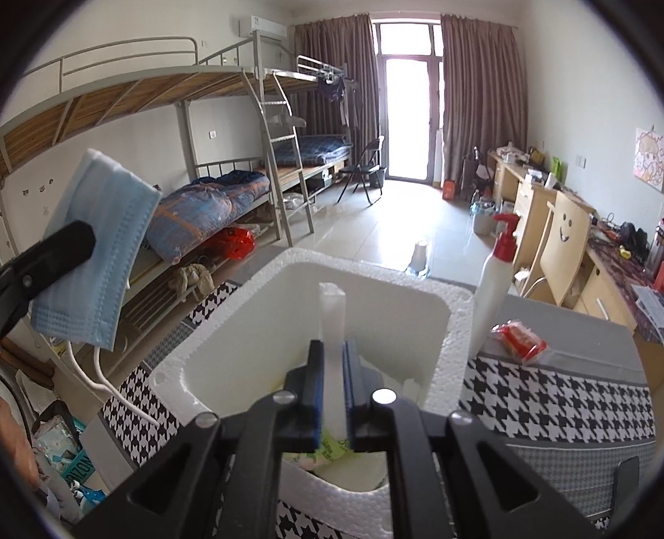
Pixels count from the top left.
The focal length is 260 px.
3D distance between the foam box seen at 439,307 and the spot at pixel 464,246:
2.172 m
